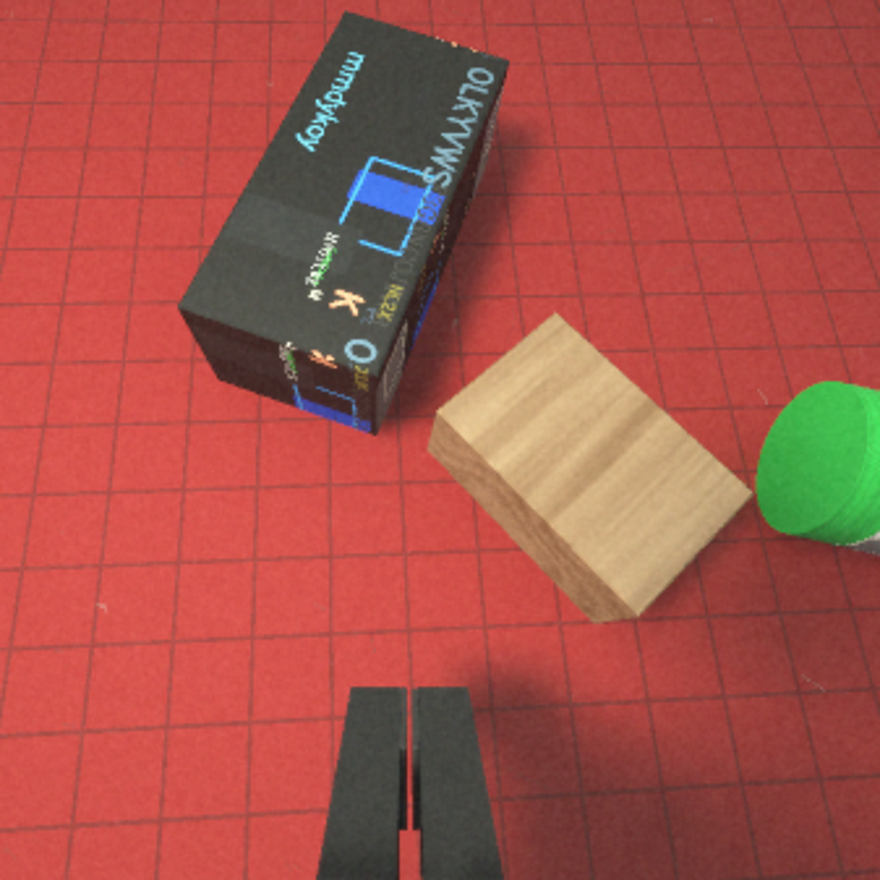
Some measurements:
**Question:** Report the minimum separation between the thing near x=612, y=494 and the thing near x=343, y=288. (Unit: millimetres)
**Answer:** 19 millimetres

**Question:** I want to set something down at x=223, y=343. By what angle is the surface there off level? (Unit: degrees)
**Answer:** 90 degrees

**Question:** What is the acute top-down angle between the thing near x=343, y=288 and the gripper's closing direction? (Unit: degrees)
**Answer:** 70 degrees

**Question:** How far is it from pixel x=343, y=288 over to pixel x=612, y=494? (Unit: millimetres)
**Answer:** 99 millimetres

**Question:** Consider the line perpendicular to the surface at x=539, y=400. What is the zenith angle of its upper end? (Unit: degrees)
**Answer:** 0 degrees

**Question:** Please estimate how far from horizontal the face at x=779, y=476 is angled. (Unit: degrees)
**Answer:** 90 degrees

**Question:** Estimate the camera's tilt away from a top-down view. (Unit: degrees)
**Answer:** 22 degrees

